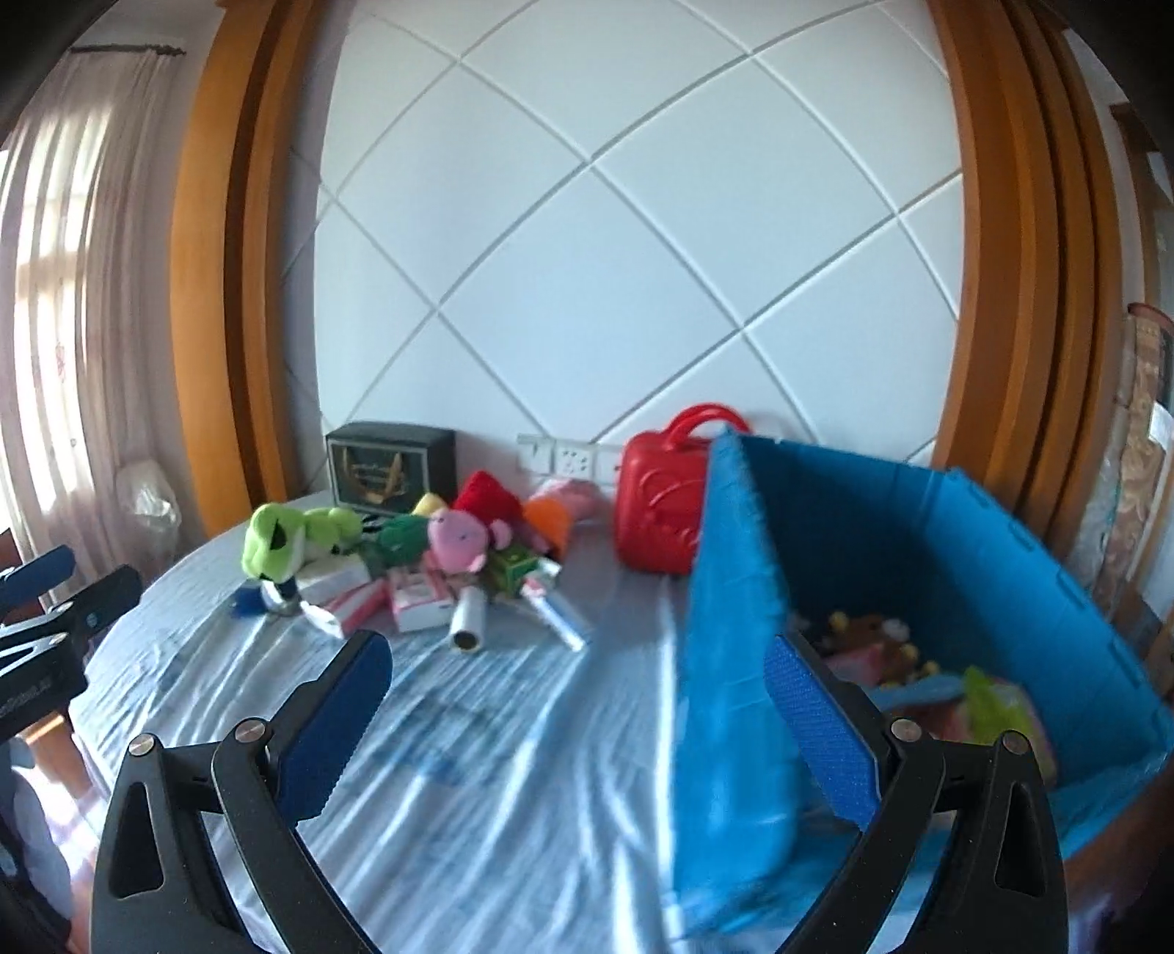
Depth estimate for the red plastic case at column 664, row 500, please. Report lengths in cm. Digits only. 70.9
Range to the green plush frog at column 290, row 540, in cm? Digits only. 55.1
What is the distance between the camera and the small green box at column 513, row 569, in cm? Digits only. 66.5
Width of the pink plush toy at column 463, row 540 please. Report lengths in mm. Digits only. 89
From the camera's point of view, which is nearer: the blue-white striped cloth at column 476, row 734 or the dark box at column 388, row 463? blue-white striped cloth
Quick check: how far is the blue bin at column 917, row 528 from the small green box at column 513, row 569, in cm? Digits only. 63.7
